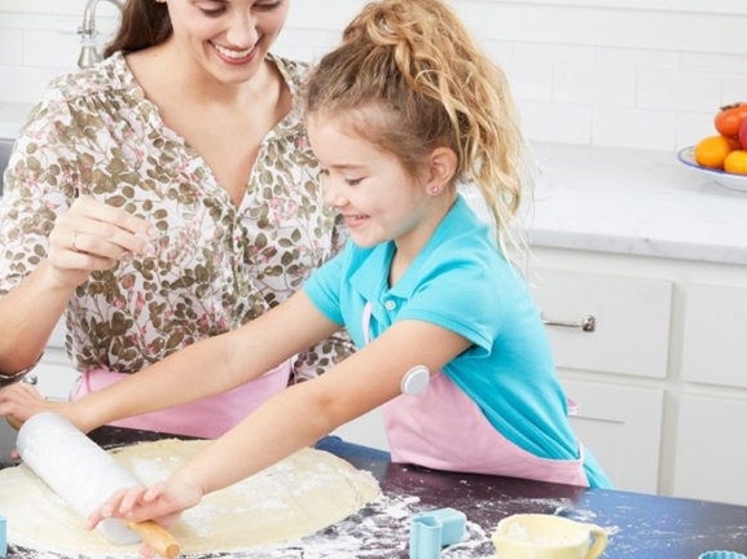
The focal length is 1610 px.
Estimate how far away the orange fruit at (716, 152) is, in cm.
312.7
